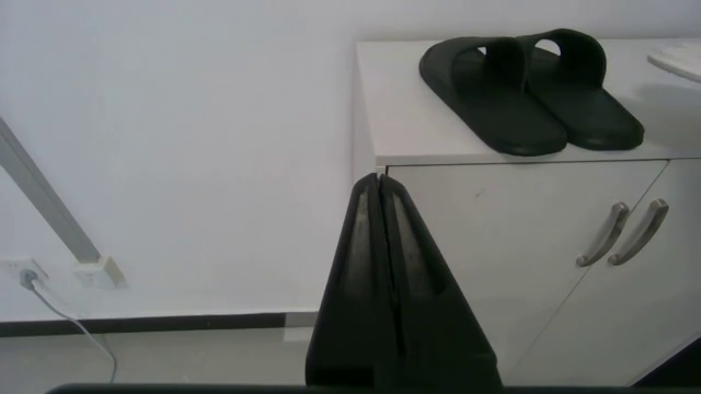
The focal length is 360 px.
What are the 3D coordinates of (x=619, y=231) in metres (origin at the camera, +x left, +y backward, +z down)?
(-0.238, -0.310, 0.027)

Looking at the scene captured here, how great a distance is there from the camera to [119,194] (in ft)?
1.894

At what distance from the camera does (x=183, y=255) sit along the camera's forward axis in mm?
680

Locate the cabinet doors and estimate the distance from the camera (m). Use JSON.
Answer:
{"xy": [515, 252], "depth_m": 0.332}

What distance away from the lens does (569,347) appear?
481 mm

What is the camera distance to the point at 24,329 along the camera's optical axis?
80.2 centimetres

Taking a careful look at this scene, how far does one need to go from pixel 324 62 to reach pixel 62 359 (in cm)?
86.2

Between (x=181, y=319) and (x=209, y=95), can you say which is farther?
(x=181, y=319)

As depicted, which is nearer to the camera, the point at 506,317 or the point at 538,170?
the point at 538,170

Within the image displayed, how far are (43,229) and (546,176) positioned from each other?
2.502ft

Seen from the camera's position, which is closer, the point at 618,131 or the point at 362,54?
the point at 618,131

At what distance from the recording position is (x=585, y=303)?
0.405 meters

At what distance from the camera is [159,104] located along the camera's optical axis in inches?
19.08

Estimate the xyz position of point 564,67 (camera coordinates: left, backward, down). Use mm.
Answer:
(-203, -333, -126)

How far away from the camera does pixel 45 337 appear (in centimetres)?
81.7

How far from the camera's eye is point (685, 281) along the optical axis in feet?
1.299

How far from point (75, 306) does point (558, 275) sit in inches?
35.75

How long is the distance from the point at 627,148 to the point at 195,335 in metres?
0.877
